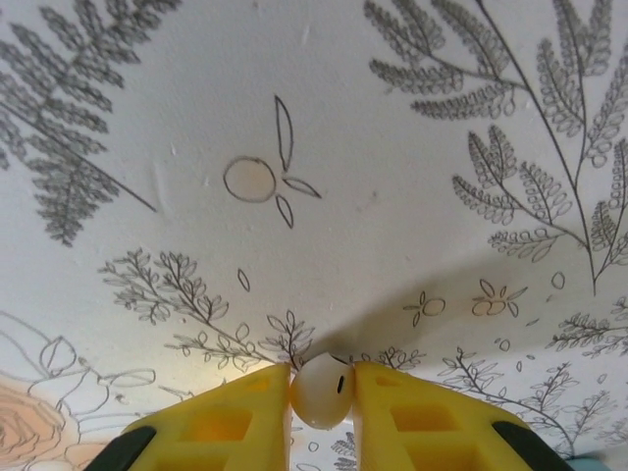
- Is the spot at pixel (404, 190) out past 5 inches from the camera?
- no
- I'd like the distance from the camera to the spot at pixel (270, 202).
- 2.5 inches
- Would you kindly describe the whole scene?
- A yellow gripper is holding a small, rounded white object with a black mark on it. Behind it is a pale surface decorated with dark line drawings of plants, with part of a peach-coloured flower at the lower left.
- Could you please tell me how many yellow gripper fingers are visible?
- Two yellow fingers
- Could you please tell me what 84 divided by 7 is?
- 84 divided by 7 is 12.
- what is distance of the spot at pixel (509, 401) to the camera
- 4.8 inches
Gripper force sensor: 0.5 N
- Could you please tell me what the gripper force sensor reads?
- The gripper force sensor reads 0.5 N.
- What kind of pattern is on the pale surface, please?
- Line-drawn leaves, sprigs and flowers
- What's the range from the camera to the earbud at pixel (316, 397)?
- 3.3 inches
